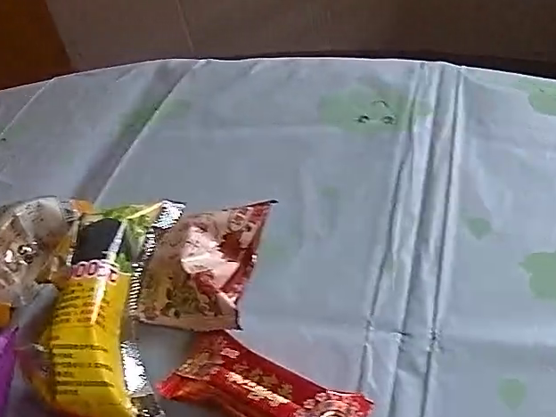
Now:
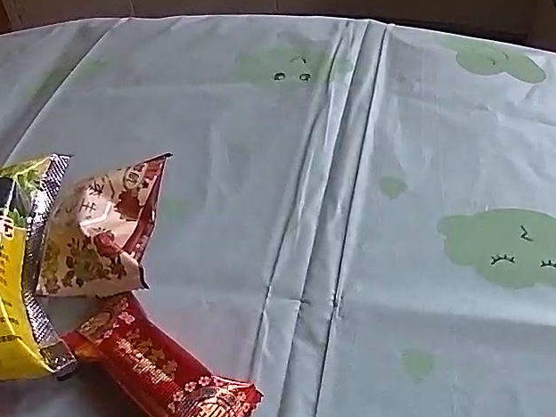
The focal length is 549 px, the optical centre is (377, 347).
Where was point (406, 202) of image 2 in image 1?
[492, 241]
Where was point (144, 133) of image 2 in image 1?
[235, 174]
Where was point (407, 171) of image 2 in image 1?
[491, 211]
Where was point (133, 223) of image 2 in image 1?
[234, 263]
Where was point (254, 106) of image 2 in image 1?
[341, 149]
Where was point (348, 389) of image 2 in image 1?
[448, 416]
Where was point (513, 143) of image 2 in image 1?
out of view
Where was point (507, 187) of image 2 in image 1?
out of view
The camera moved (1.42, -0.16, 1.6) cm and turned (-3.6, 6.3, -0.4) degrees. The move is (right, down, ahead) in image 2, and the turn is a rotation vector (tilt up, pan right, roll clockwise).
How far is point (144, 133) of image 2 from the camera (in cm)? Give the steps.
Same point in image 1: (235, 174)
Lens distortion: too large to triangulate
Estimated depth ~ 24.9 cm
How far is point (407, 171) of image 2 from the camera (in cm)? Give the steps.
Same point in image 1: (491, 211)
Lens distortion: too large to triangulate
Estimated depth ~ 24.1 cm
